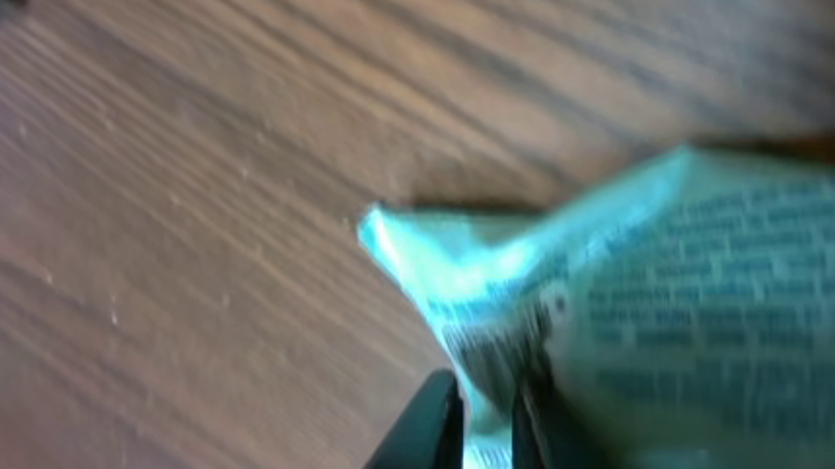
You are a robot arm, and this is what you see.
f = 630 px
The packet located at (818, 333), relative to the gripper: left side or right side?
(A) right
(B) left
A
How much distance separates the camera from the packet located at (818, 333)?
(A) 11.5 centimeters
(B) 17.9 centimeters
(C) 7.4 centimeters
(D) 27.8 centimeters
C
For alignment with the packet located at (818, 333), how much vertical motion in the tool frame does the gripper need?
(A) down by 2.3 centimeters
(B) up by 2.3 centimeters
B
